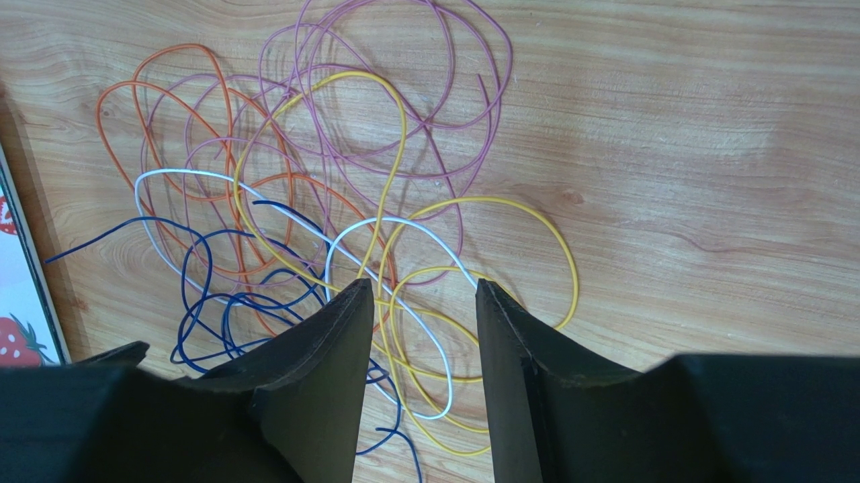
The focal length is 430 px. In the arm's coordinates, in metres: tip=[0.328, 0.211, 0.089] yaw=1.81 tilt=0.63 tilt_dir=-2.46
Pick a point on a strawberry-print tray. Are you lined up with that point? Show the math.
Strawberry-print tray: pixel (31, 336)
Spot straight below the gripper: (468, 229)
Error right in the image ~ -0.377 m
Error up in the image ~ -0.126 m
Image right, in the arm's axes = (cos(yaw), sin(yaw)) = (cos(1.81), sin(1.81)) = (-0.237, 0.972)
Image up, in the arm's axes = (-sin(yaw), cos(yaw)) = (-0.972, -0.237)
Move = error right * image right + error up * image up = -0.377 * (-0.237, 0.972) + (-0.126) * (-0.972, -0.237) = (0.212, -0.337) m
Goal = tip + move = (0.328, 0.211) + (0.212, -0.337) = (0.540, -0.126) m
Distance to move = sqrt(0.212**2 + (-0.337)**2) = 0.398 m
Lined up (within 0.02 m)? 0.398 >= 0.02, so no
